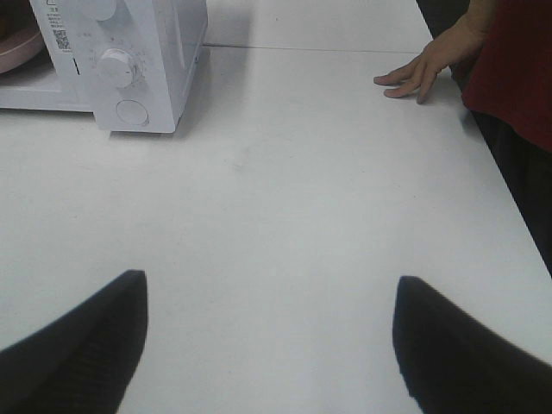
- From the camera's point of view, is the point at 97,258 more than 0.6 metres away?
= no
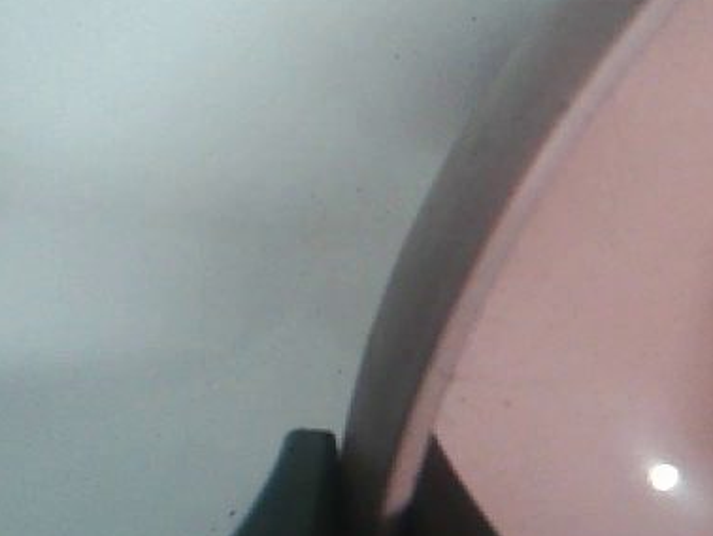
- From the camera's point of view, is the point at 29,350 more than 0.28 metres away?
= no
